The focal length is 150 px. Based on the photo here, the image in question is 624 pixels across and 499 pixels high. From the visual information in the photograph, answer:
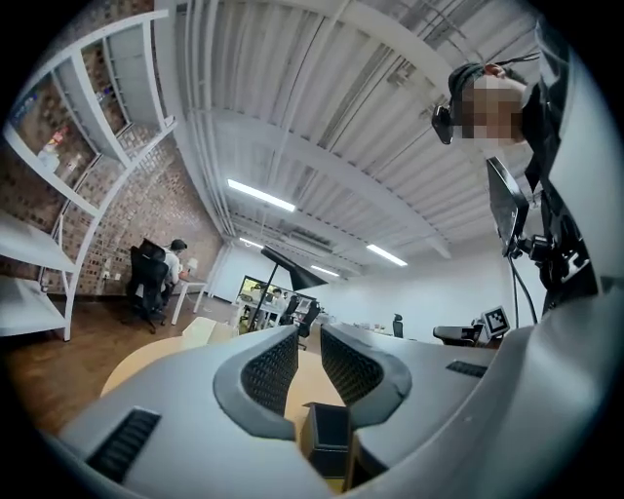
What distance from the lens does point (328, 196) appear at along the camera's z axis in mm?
2548

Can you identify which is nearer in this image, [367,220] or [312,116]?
[312,116]

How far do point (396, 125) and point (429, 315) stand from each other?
359.3 centimetres

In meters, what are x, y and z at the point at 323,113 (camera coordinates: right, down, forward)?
(0.134, -1.473, 1.315)

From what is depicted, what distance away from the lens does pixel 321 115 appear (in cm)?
134.1

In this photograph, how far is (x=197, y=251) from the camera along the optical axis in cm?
327.4

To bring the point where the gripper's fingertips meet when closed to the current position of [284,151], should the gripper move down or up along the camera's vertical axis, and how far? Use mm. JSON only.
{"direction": "up", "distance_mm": 1232}

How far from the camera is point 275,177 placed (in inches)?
95.55

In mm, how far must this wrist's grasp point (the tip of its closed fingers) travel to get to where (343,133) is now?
2004

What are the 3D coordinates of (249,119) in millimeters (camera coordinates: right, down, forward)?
(-781, -1592, 1439)

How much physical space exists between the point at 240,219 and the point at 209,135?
9.426 feet

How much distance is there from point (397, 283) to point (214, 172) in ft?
16.012

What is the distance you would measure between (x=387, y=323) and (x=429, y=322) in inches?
43.79

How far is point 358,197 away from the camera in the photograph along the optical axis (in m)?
2.357

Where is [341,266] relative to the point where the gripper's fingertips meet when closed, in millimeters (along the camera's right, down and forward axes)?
(994, 640, 4630)

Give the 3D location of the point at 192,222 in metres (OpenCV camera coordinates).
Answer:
(-2.528, -0.486, 2.633)

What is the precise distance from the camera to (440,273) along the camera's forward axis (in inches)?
107.91

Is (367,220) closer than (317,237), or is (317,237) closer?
(367,220)

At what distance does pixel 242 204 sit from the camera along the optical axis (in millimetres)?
3453

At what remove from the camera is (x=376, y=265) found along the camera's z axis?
14.837 feet

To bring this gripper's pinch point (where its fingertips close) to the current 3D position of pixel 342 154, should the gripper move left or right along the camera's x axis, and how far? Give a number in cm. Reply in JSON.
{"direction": "right", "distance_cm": 41.3}

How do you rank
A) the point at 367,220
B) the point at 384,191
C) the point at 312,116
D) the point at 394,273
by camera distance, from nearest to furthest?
the point at 312,116, the point at 384,191, the point at 367,220, the point at 394,273

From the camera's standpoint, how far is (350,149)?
1.672 metres

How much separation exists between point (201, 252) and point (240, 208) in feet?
5.425

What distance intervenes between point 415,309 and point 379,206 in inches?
106.60

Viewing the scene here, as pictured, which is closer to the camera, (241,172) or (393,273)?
(241,172)

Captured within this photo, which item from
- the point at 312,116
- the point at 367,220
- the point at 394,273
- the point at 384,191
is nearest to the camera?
the point at 312,116
